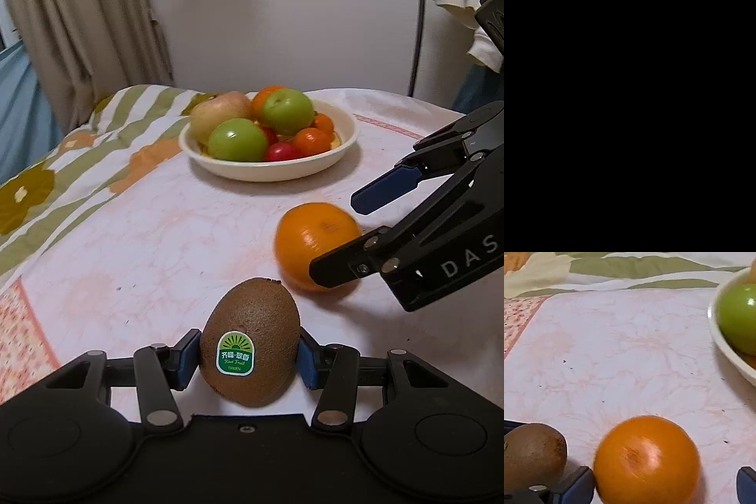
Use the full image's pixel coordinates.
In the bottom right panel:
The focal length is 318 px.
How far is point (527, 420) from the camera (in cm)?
23.7
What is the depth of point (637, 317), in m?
0.307
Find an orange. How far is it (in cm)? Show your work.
Pixel: (646, 468)
Endpoints: (596, 482), (699, 456)
Size in pixels = sqrt((699 - 596)^2 + (482 - 456)^2) = 106 px
Physical size ≈ 4.8 cm
Depth = focal length * physical size / size in pixels = 318 * 4.8 / 106 = 14.4 cm
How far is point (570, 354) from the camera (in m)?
0.283
